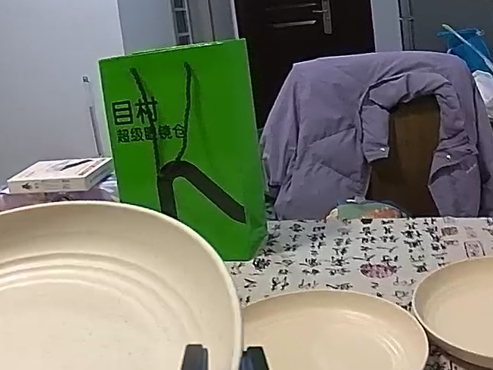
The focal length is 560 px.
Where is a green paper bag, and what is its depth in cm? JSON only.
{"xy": [180, 105], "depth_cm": 68.9}
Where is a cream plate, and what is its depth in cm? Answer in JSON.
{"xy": [58, 300], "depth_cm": 21.7}
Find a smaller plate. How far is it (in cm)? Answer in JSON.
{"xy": [352, 341], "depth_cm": 52.5}
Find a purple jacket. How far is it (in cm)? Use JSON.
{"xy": [327, 126], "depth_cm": 133.2}
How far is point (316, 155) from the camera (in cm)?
133.9
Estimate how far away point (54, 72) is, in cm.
308.7
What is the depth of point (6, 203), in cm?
82.0
